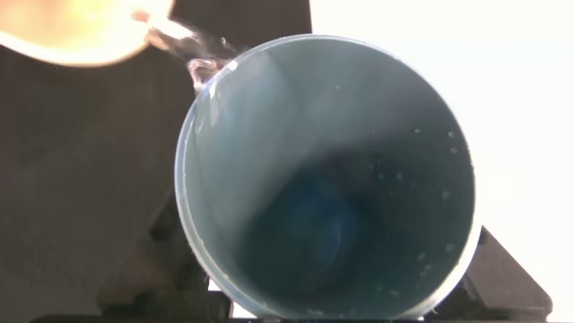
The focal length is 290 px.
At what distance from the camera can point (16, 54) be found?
0.562 feet

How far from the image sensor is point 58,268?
23.9 cm

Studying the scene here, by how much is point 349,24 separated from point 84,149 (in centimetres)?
33.6

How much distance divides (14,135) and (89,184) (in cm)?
6.2

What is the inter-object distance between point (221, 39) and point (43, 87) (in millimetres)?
154

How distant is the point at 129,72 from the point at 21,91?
0.068 m

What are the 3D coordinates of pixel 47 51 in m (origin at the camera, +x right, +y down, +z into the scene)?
(-0.151, -0.072, 0.183)

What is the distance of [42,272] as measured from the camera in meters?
0.230

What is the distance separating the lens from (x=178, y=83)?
26.4 centimetres

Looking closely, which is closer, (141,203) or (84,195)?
(84,195)

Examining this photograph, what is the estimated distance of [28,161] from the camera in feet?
0.639

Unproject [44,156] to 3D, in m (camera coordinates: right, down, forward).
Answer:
(-0.168, -0.006, 0.201)

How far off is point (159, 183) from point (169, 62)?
0.378ft

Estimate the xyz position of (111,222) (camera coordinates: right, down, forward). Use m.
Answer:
(-0.157, 0.053, 0.262)

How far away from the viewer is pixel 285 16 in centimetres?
34.4

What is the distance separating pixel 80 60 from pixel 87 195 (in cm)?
10.5

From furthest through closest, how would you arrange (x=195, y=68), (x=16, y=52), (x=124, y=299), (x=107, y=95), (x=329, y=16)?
(x=329, y=16), (x=195, y=68), (x=107, y=95), (x=16, y=52), (x=124, y=299)

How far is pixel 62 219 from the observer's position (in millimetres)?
226

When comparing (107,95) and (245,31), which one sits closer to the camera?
(107,95)

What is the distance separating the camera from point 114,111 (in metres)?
0.228

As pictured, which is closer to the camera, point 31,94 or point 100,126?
point 31,94

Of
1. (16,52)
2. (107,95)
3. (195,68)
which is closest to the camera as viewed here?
(16,52)

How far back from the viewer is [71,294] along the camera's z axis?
0.827ft
